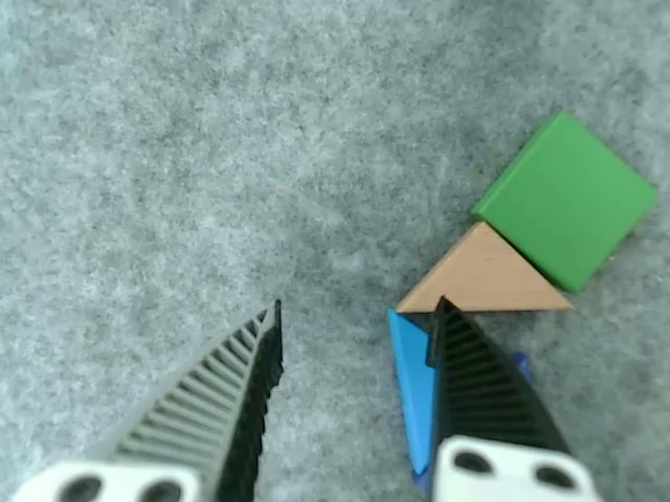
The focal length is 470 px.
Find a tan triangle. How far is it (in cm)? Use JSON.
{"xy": [485, 278], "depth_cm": 12.7}
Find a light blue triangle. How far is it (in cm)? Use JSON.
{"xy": [411, 386], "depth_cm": 13.2}
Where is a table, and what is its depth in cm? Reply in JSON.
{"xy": [156, 157], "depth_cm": 13.6}
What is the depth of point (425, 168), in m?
0.134
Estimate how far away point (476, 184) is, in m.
0.135
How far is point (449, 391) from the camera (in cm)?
9.2
